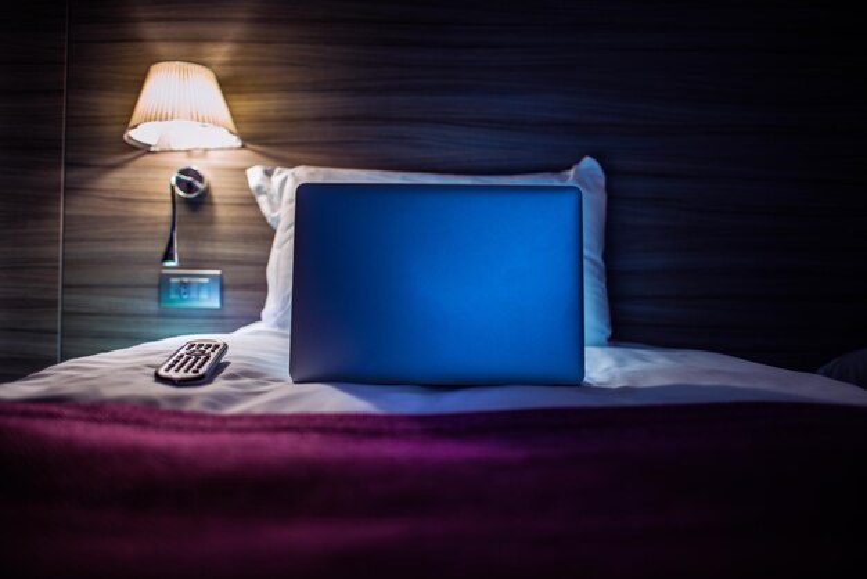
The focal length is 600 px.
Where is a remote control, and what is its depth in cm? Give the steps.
Pixel: (193, 362)
Edge pixels: (159, 378), (226, 345)
Size in pixels = √((226 − 159)² + (378 − 345)²) = 75 px
True size ≈ 8.7 cm
Depth = focal length × true size / size in pixels = 600 × 8.7 / 75 = 69.6 cm
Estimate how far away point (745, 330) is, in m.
1.244
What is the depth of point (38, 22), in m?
1.278
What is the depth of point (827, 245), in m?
1.236
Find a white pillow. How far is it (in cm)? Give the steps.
Pixel: (283, 220)
Edge pixels: (266, 218), (604, 237)
Size in pixels = √((604 − 266)² + (237 − 218)²) = 339 px
True size ≈ 63.6 cm
Depth = focal length × true size / size in pixels = 600 × 63.6 / 339 = 112.6 cm
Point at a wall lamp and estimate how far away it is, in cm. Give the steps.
Pixel: (182, 126)
Edge pixels: (176, 265), (182, 63)
Size in pixels = √((182 − 176)² + (265 − 63)²) = 202 px
True size ≈ 38.8 cm
Depth = focal length × true size / size in pixels = 600 × 38.8 / 202 = 115.2 cm
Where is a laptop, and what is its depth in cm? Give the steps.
Pixel: (436, 286)
Edge pixels: (292, 283), (581, 286)
Size in pixels = √((581 − 292)² + (286 − 283)²) = 289 px
True size ≈ 33.4 cm
Depth = focal length × true size / size in pixels = 600 × 33.4 / 289 = 69.3 cm
